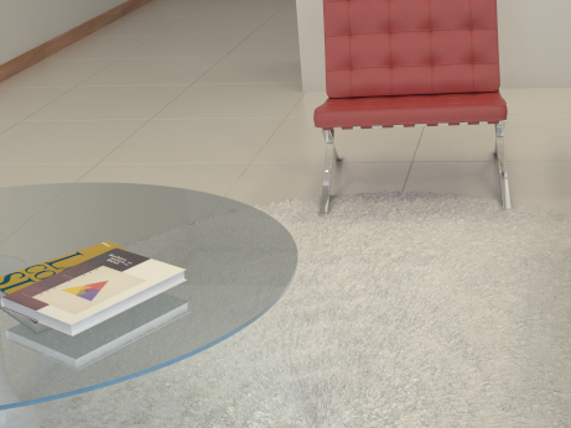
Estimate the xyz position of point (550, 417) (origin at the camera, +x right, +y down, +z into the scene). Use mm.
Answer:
(638, 486, 2677)

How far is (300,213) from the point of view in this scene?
13.5ft

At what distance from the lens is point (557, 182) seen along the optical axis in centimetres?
420

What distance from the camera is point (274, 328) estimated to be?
3.24 metres

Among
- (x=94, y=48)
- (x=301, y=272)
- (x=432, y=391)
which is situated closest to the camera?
(x=432, y=391)

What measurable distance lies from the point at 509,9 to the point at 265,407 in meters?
3.20

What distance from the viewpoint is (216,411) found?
2834 mm

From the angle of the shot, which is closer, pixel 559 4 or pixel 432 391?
pixel 432 391

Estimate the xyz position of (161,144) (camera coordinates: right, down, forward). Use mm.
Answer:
(-572, -326, 5106)

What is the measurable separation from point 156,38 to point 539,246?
174 inches

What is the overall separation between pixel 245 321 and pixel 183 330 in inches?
5.2

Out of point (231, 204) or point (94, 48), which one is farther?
point (94, 48)

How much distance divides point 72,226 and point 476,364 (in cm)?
114

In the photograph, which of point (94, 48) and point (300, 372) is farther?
point (94, 48)

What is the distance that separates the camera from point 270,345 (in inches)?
124

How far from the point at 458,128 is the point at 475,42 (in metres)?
0.77

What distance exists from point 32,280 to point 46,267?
0.07 metres

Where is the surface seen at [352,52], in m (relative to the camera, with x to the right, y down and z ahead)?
(0.27, -0.64, 4.33)

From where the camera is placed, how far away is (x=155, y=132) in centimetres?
529

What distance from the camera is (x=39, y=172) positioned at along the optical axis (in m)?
4.84

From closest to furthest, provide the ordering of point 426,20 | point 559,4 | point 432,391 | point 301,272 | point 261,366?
1. point 432,391
2. point 261,366
3. point 301,272
4. point 426,20
5. point 559,4

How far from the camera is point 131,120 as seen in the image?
18.1 feet

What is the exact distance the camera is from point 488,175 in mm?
4345
